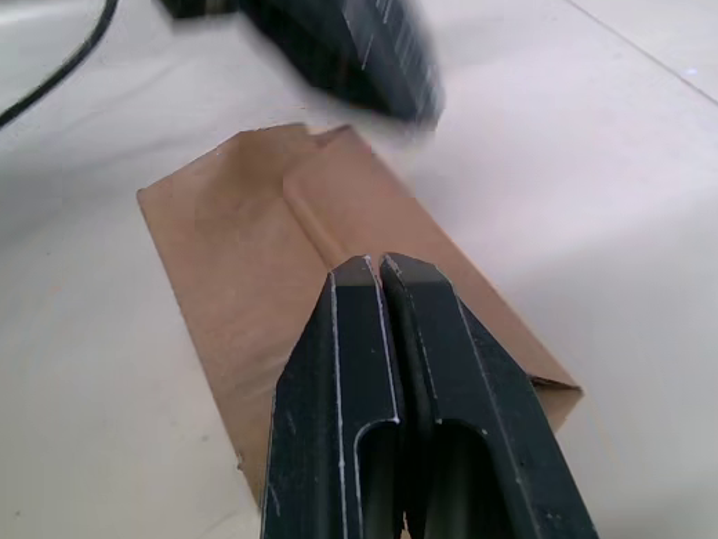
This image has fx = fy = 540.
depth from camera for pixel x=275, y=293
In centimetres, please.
Approx. 12.0 centimeters.
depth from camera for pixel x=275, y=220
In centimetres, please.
Approx. 13.2 centimeters.
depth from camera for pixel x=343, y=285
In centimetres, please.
Approx. 7.8 centimeters.
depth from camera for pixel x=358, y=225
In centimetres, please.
Approx. 12.9 centimeters.
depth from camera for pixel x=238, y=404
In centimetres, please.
Approx. 11.2 centimeters.
